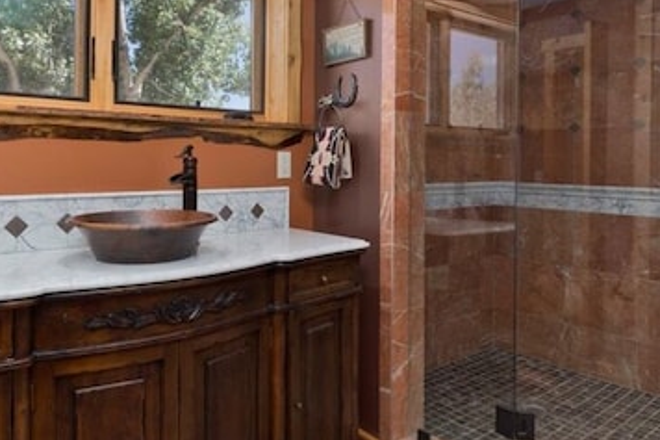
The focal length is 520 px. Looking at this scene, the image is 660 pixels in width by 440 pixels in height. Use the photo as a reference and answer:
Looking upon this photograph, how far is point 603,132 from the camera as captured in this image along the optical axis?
9.67 feet

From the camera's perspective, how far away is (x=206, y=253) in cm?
173

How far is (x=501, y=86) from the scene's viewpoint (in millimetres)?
3145

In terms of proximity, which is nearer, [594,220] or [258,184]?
[258,184]

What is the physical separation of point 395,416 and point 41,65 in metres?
1.92

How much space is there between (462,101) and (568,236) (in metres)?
0.96

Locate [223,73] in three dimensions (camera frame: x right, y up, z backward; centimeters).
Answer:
(-48, 66, -225)

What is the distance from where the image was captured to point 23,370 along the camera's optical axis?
1.21 metres

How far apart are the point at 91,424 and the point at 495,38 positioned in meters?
2.84

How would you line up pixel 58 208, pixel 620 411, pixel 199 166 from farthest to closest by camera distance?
1. pixel 620 411
2. pixel 199 166
3. pixel 58 208

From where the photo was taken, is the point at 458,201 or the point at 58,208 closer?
the point at 58,208

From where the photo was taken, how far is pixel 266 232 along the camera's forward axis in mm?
2258

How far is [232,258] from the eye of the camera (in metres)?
1.64

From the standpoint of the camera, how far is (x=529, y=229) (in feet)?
10.0

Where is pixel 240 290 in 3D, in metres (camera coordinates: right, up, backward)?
(-0.29, -0.21, -1.64)

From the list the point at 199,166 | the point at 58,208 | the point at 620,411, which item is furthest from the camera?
the point at 620,411

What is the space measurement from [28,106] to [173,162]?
56 centimetres

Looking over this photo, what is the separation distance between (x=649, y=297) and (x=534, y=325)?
1.94 ft

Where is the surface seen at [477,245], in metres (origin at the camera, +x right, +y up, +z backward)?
(0.85, -0.13, -3.16)

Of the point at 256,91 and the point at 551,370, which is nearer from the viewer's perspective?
the point at 256,91

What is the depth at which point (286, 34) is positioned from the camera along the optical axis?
2325 mm

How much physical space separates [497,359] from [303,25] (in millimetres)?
2158

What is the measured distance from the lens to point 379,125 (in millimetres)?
2177
